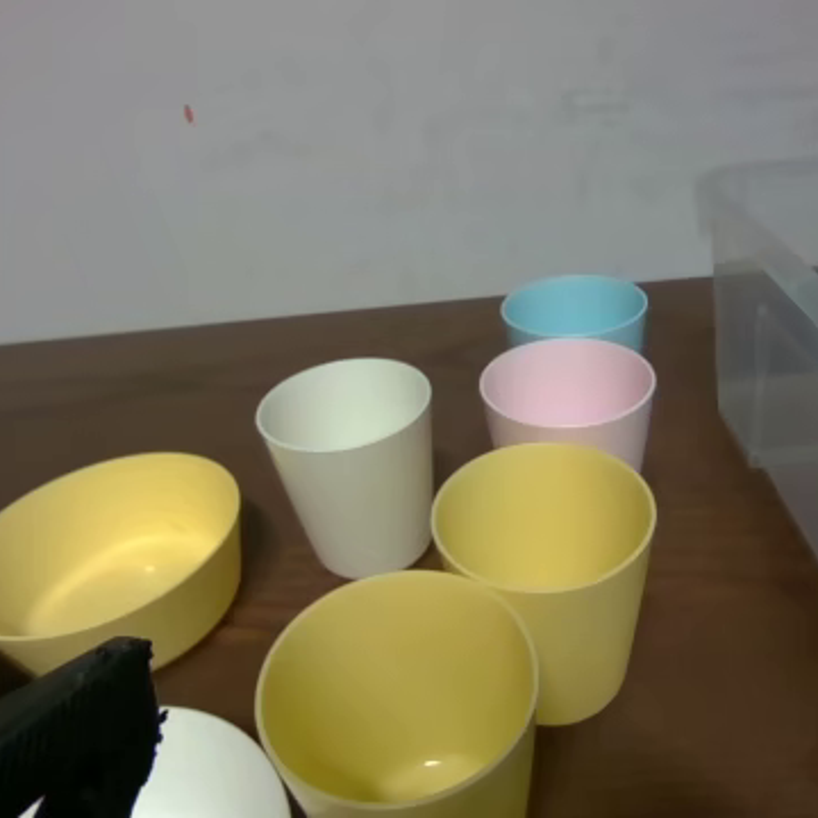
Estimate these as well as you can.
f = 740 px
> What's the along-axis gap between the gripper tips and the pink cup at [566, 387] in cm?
25.5 cm
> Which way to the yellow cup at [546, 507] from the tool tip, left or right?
Right
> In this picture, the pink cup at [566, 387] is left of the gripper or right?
Right
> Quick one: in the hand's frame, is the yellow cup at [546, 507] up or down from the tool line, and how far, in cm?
9.1 cm down
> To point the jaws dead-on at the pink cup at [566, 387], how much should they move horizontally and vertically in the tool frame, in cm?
3.5 cm right; 7.5 cm down
